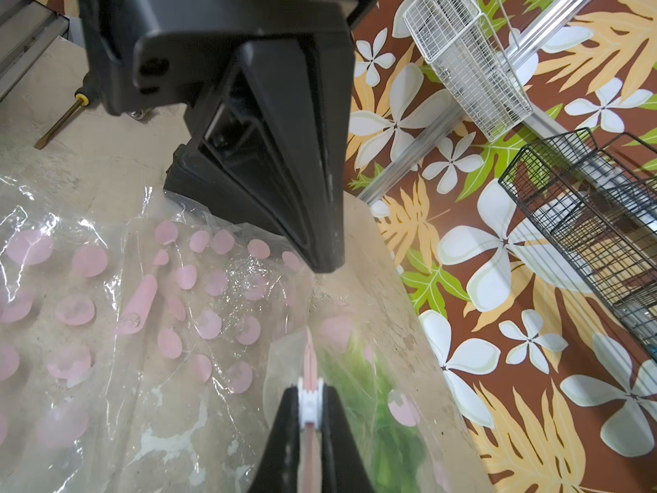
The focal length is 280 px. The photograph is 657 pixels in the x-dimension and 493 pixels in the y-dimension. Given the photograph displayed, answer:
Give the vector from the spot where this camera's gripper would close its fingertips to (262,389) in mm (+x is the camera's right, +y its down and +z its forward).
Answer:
(-65, 93, 197)

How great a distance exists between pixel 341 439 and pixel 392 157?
2.607 feet

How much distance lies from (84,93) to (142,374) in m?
0.339

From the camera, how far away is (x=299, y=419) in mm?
86

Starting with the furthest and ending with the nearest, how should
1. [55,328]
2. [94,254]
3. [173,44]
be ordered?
[94,254] > [55,328] > [173,44]

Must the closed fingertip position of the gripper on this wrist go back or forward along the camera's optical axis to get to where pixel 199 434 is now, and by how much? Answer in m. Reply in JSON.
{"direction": "forward", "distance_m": 0.136}

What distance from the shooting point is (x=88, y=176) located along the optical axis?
289 mm

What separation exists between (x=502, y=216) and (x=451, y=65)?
1.002 feet

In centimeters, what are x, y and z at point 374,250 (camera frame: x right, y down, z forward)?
(11.0, 0.9, 68.5)

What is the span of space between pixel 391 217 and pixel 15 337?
0.759 meters

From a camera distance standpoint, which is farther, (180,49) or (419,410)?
(419,410)

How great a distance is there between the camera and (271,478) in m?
0.059

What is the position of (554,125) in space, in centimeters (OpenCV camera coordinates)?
(41.6, -21.0, 54.4)

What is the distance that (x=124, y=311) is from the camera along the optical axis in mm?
241

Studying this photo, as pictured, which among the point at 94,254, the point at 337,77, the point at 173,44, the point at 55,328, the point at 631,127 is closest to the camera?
the point at 173,44

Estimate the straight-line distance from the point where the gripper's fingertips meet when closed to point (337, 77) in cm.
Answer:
10.6

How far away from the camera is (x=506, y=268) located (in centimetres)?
57.7

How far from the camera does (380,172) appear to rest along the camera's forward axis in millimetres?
825

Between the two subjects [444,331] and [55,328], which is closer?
[55,328]

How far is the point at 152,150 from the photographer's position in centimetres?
37.3

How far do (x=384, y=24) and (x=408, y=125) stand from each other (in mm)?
242

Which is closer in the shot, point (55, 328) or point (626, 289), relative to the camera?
point (55, 328)

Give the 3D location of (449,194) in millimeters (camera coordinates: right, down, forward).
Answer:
(291, -119, 699)

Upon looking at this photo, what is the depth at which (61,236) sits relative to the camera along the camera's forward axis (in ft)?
0.782

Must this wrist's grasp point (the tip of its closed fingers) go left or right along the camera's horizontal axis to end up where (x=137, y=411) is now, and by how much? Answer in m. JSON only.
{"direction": "left", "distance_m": 0.147}

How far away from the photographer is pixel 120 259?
10.37 inches

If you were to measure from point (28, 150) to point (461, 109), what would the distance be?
2.604 ft
